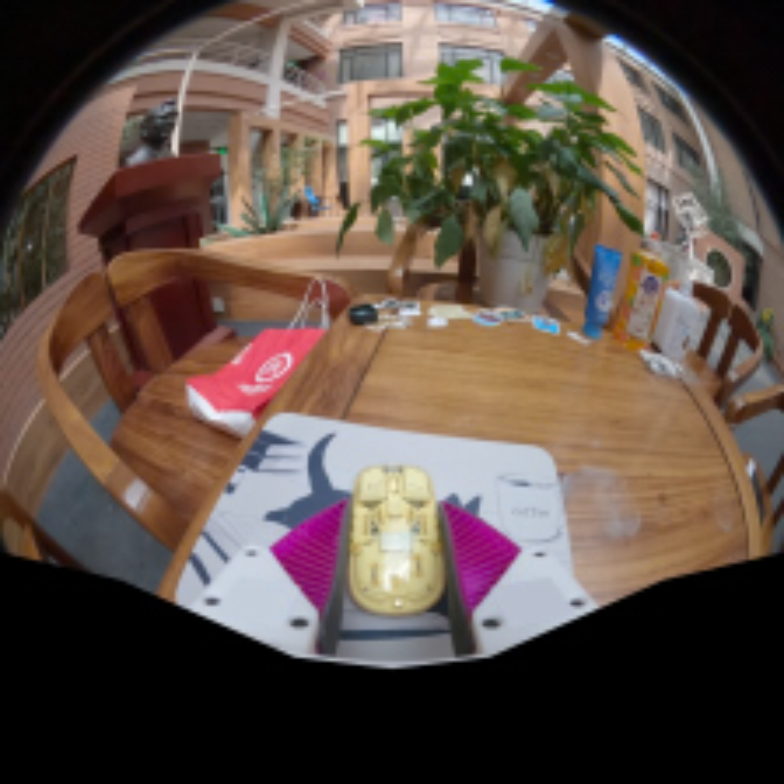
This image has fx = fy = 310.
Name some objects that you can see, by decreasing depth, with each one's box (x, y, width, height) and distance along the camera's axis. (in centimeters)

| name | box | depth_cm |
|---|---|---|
| wooden chair | [388, 224, 88, 77] | 82.7 |
| red drawstring bag | [186, 280, 143, 158] | 48.4 |
| small sticker | [532, 315, 28, 21] | 47.1 |
| black computer mouse | [350, 304, 28, 22] | 43.9 |
| blue tube | [584, 245, 39, 95] | 36.0 |

